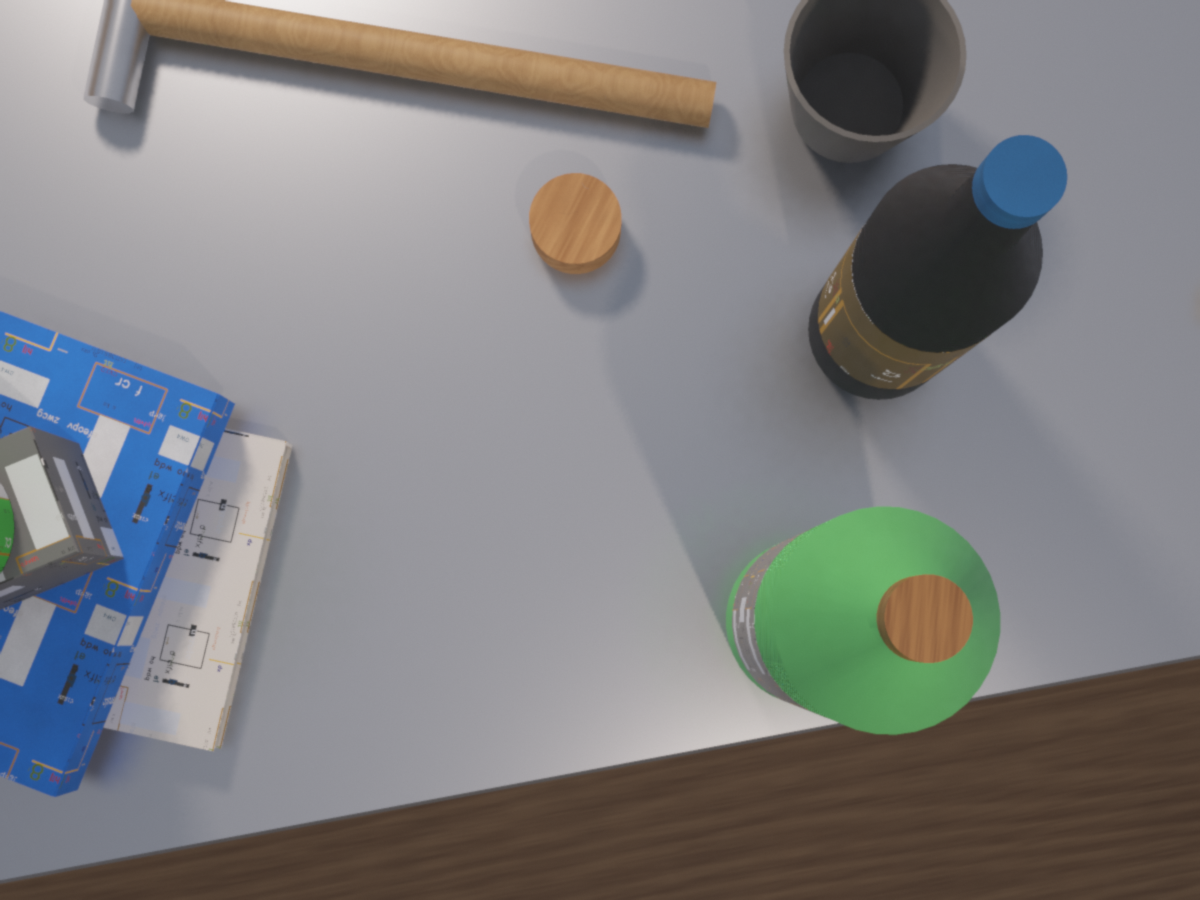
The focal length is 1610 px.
### The spot at x=942, y=729 or the spot at x=975, y=48, farther from camera?
spot at x=942, y=729

### how far away is the cylinder @ x=575, y=223 from the cup @ x=870, y=72
Use millimeters. Just the number.
186

### How far would I have to move to get from the bottle @ x=868, y=620 to the spot at x=903, y=17 in a straight line? Use millimeters. Just the number.
395

### What is the distance between the camera and the bottle @ x=868, y=620? Use millimeters. Just the number.
572

### camera to the spot at x=812, y=718 distance pls
Use millimeters. Just the number.
850

